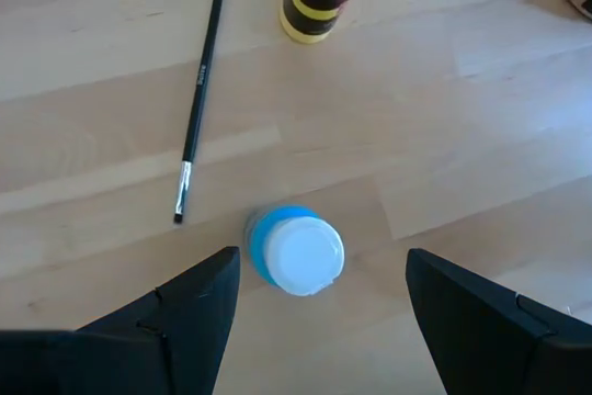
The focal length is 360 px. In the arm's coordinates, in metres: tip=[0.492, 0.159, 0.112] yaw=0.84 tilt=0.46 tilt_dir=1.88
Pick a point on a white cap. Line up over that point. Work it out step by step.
White cap: at (304, 248)
Going straight down, the gripper lands at: (311, 258)
Error right in the picture ≈ -0.002 m
Error up in the picture ≈ 0.004 m
Picture right, in the arm's axes = (cos(yaw), sin(yaw)) = (cos(0.84), sin(0.84)) = (0.667, 0.745)
Picture up, in the arm's axes = (-sin(yaw), cos(yaw)) = (-0.745, 0.667)
Move = error right × picture right + error up × picture up = -0.002 × (0.667, 0.745) + 0.004 × (-0.745, 0.667) = (-0.004, 0.001) m
Target = tip + move = (0.492, 0.159) + (-0.004, 0.001) = (0.488, 0.160) m
Distance to move = √((-0.004)² + 0.001²) = 0.004 m
Lined up to begin with (within 0.02 m)? 0.004 < 0.02, so yes
